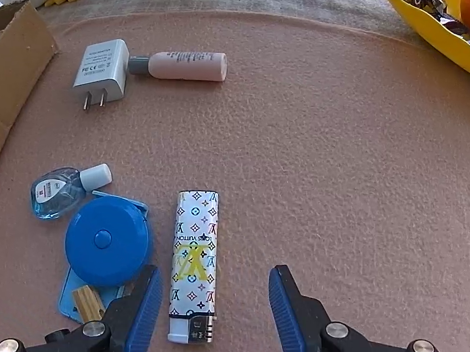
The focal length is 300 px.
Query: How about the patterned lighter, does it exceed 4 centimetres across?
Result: No
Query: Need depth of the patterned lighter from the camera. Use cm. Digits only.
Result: 14.8
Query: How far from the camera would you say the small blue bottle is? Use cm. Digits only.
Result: 16.3
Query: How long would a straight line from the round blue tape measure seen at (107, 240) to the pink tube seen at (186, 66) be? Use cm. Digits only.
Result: 12.4
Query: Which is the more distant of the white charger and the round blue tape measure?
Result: white charger
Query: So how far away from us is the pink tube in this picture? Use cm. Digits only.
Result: 18.9
